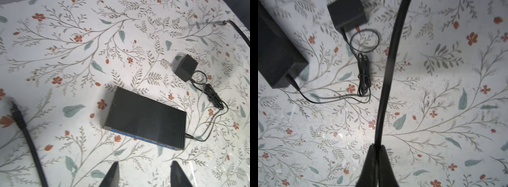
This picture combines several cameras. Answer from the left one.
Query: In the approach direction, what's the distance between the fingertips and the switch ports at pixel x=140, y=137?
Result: Roughly 10.5 centimeters ahead of the tips.
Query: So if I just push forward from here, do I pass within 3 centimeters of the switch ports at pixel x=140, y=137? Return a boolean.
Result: False
